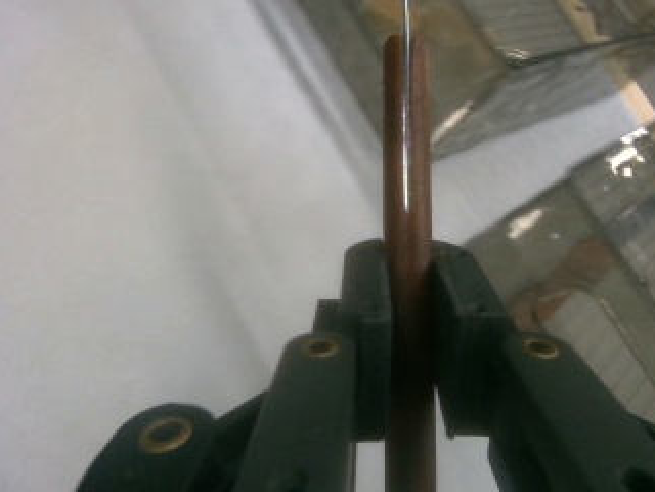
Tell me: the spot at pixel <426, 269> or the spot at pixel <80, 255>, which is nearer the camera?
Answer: spot at pixel <426, 269>
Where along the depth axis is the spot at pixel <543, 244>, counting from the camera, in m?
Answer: 0.156
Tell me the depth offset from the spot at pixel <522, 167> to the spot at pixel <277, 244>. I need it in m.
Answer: -0.077
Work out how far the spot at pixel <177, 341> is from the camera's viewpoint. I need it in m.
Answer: 0.151
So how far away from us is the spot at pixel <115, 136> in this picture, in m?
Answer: 0.170
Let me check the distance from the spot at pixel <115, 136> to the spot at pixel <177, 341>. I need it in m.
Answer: 0.079
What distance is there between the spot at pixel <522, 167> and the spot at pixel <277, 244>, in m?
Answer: 0.162
